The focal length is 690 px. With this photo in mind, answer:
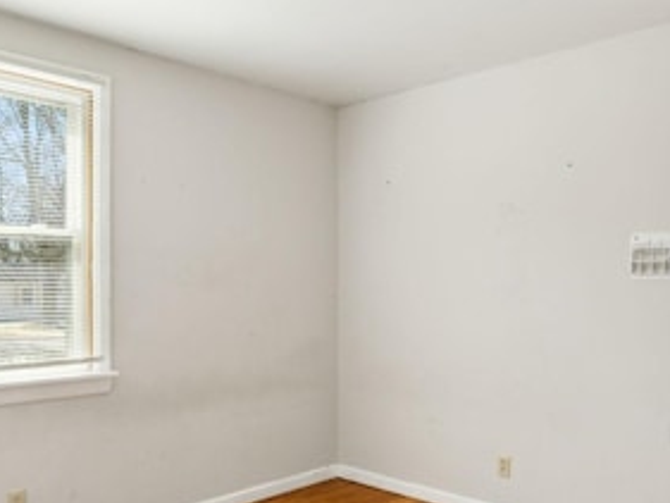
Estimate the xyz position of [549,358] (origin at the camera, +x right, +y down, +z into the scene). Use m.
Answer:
(1.13, 0.57, 3.52)

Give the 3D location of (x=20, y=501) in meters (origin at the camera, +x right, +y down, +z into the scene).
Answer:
(-1.41, 1.14, 3.11)

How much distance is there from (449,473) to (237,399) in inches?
52.1

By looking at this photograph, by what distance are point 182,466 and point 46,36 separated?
2.26 m

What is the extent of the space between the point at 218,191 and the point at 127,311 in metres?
0.87

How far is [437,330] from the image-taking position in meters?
4.05

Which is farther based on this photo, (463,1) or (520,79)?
(520,79)

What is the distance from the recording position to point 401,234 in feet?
14.0

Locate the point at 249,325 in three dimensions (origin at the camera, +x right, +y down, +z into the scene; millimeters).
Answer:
(-502, 451, 4104)

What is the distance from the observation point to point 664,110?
3151 mm

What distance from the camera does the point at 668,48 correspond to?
315 centimetres

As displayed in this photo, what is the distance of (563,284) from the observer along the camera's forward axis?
347 cm

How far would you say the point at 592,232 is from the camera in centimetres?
337

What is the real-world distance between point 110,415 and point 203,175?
139 centimetres

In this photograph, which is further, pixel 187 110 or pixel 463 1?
pixel 187 110

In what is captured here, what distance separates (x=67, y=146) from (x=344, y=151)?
1821 millimetres

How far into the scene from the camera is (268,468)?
4.15 m

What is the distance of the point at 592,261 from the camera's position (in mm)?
3365

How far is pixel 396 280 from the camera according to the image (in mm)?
4283

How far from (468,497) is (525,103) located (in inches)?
87.4
